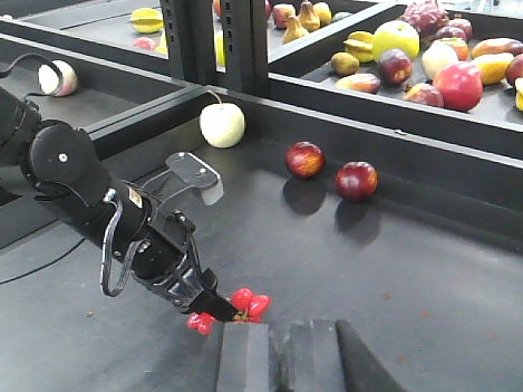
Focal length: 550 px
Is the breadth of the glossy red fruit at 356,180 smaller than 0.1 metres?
Yes

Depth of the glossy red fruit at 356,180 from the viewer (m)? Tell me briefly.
Close to 0.801 metres.

